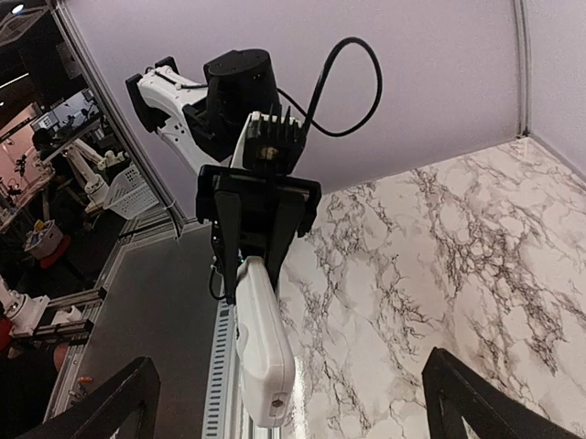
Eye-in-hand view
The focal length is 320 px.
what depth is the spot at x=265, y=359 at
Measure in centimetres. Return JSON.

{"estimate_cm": 12.8}

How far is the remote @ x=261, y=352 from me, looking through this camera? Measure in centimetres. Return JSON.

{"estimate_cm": 13.4}

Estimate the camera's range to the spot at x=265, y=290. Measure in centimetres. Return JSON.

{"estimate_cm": 18.5}

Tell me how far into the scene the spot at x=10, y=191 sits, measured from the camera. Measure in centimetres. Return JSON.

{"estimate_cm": 251.9}

